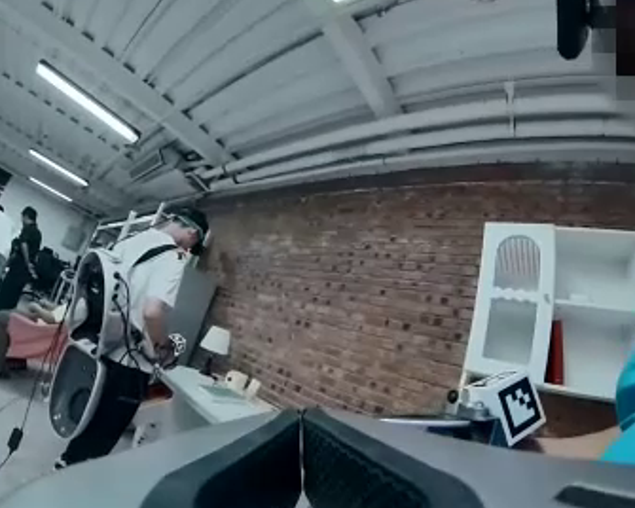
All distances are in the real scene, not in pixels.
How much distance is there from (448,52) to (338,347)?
189.9 cm

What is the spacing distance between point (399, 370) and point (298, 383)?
0.650m

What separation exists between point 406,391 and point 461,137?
1.446 m

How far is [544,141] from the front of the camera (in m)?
1.337

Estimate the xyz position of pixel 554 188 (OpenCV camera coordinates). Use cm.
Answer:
(135.0, -39.2, 138.3)

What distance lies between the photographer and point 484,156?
1668 mm

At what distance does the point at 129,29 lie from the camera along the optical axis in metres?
1.709

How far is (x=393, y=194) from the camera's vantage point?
6.493ft

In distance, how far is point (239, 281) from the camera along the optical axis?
243.7 cm

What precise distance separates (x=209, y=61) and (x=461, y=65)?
1799 mm

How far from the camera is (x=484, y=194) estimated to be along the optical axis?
5.287 feet

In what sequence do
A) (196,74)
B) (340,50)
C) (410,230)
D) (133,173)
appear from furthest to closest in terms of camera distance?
1. (133,173)
2. (196,74)
3. (410,230)
4. (340,50)

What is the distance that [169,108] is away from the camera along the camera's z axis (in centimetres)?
249.8

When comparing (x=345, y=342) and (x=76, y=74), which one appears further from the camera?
(x=76, y=74)

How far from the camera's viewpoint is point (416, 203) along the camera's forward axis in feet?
6.064

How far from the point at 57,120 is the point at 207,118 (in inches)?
107.06

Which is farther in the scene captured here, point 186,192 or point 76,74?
point 186,192

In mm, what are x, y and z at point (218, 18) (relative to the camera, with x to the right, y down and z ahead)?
(-633, -1603, 1582)

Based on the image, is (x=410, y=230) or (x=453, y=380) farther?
(x=410, y=230)

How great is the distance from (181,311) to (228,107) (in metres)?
1.867

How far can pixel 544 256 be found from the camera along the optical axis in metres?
1.009

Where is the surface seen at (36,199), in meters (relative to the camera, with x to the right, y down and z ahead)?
(-6.294, -1.360, 4.825)

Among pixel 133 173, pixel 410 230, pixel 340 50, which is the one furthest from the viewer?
pixel 133 173
